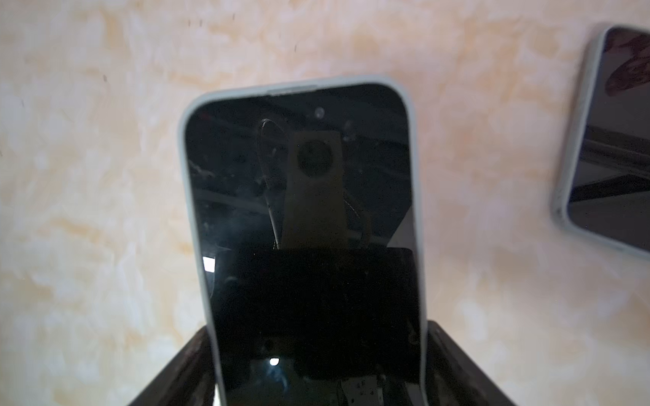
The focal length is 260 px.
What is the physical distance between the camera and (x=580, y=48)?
197 mm

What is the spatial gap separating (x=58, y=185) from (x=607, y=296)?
0.41 metres

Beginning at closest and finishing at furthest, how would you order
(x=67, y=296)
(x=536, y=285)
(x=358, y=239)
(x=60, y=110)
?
1. (x=358, y=239)
2. (x=536, y=285)
3. (x=67, y=296)
4. (x=60, y=110)

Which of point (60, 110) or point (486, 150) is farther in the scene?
point (60, 110)

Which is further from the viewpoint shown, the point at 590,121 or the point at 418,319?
the point at 590,121

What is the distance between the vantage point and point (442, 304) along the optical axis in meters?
0.18

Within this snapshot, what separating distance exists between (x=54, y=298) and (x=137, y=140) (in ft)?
0.43

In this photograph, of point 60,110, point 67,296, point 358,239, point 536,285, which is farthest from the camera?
point 60,110

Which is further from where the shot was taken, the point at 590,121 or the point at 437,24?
the point at 437,24

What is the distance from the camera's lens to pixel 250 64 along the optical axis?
212 mm

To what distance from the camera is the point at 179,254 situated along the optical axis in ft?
0.64

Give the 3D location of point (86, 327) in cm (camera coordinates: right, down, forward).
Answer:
(-18.1, 8.8, 19.4)

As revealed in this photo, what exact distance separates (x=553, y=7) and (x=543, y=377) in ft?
0.83

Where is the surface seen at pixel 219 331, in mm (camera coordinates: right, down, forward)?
(-35, 39, 84)

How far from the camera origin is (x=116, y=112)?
215mm

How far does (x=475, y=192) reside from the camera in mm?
188

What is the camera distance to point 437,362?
8.4 cm

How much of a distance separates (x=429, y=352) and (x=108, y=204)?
9.65 inches

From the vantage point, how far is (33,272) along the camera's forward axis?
0.661ft

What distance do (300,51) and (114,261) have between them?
0.22m

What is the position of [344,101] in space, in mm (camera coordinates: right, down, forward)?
(6, -30, 79)

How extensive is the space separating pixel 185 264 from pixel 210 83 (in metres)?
0.14

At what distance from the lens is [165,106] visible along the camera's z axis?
212 millimetres
